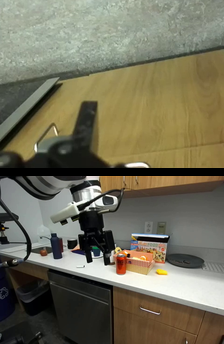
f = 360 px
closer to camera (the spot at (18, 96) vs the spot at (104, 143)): the spot at (104, 143)
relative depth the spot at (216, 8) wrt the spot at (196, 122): 48.6cm
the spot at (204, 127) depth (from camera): 68.1cm
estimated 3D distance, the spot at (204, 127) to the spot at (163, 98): 21.3cm
